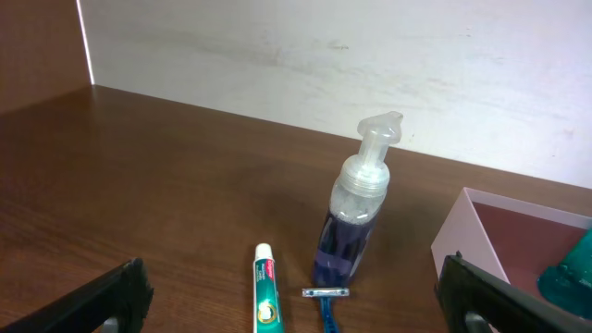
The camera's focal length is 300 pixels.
**Question:** wrist view, how much up or down to line the jaws with the blue-handled razor? Round it. Write numbers in words.
**Answer:** Six inches down

**Question:** Estimate depth: the blue-handled razor. Round it. Write numbers in words.
**Answer:** Eleven inches

**Question:** What's the image-vertical offset of the toothpaste tube from the gripper's line in the wrist camera? Round it. Write numbers in words.
**Answer:** Six inches down

**Question:** left shift needed to align gripper with the toothpaste tube? Return a boolean.
**Answer:** True

